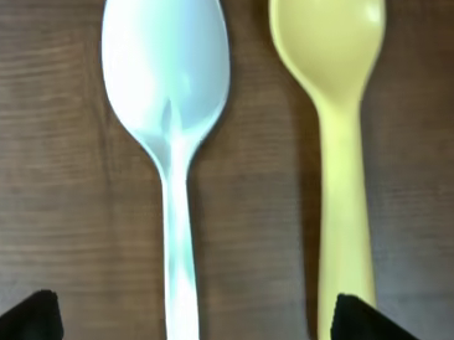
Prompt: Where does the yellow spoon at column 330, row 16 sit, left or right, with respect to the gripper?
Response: Pretty sure it's right.

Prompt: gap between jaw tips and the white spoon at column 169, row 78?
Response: I'd put it at 65 millimeters.

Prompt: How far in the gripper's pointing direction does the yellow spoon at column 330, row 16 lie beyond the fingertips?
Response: Around 47 millimeters to go.

